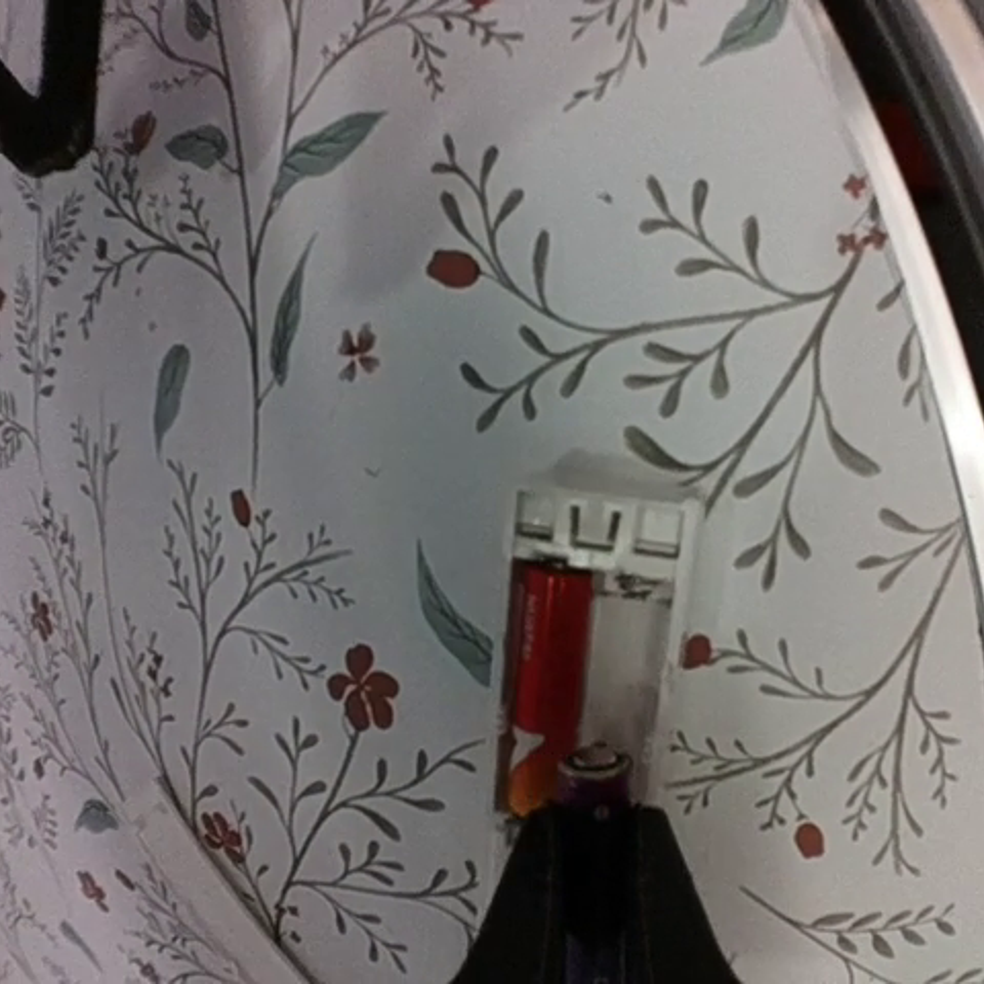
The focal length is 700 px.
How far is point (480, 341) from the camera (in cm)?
12.5
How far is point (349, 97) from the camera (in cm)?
12.8
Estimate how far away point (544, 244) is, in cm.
12.1
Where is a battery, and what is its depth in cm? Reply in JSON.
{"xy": [550, 595], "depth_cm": 10.2}
